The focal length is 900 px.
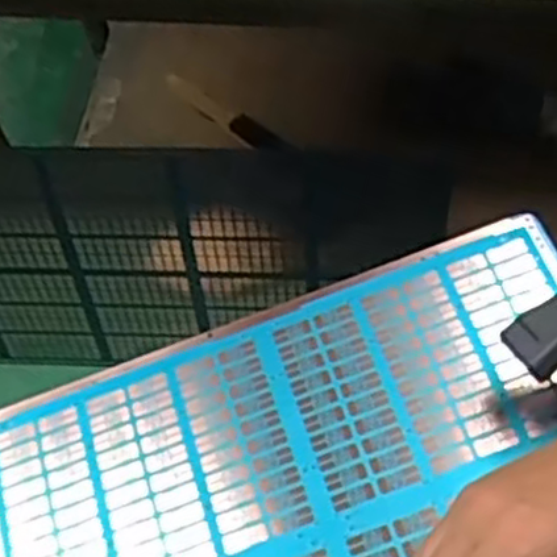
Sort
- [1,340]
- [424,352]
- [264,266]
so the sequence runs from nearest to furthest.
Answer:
[424,352] → [264,266] → [1,340]

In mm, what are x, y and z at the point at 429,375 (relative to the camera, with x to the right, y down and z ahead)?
(79, 51, 471)

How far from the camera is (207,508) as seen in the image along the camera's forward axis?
1.483 feet

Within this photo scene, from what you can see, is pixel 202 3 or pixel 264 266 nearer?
pixel 202 3

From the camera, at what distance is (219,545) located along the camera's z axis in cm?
44.3

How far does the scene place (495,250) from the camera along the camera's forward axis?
494 mm

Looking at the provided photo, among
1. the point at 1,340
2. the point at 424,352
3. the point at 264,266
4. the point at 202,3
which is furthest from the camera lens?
the point at 1,340

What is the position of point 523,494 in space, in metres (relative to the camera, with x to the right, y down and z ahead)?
(0.101, 0.089, 0.373)

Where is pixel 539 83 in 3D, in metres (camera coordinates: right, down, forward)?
(0.287, -0.214, 0.981)

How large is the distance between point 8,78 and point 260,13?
0.800 meters

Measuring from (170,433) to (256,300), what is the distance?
449 mm

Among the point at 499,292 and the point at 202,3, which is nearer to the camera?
the point at 499,292

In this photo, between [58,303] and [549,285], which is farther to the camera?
[58,303]

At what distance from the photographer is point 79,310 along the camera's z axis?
958 mm

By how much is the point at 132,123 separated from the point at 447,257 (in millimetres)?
583

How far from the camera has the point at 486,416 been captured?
1.498 feet

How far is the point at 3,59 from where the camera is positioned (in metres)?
1.300

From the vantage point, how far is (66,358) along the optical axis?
3.359ft

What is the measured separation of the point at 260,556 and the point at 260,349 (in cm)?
10.9

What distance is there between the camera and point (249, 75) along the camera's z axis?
3.317 ft

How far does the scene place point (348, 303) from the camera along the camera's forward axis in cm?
49.3

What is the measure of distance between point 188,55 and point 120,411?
62.4 cm

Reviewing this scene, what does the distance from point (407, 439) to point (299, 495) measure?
0.061 metres
